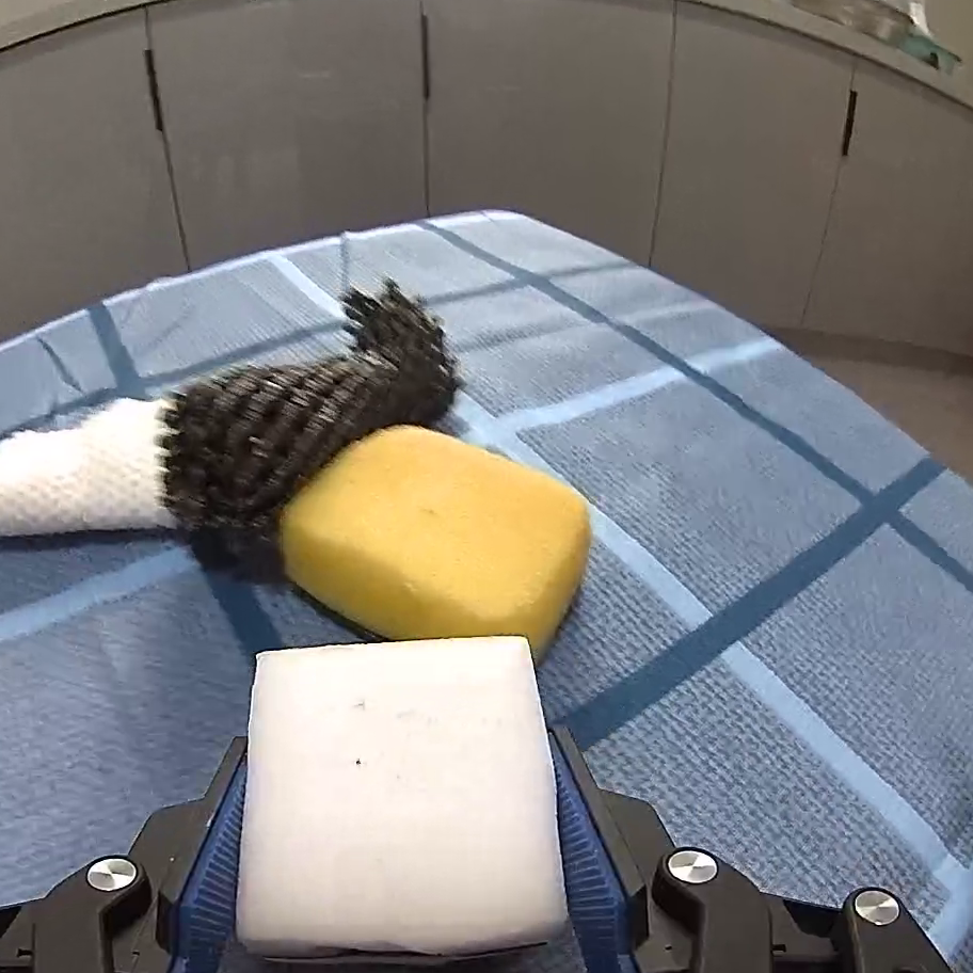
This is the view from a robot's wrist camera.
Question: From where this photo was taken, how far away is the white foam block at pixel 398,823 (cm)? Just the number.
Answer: 10.1

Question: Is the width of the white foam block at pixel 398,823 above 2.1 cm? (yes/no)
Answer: yes

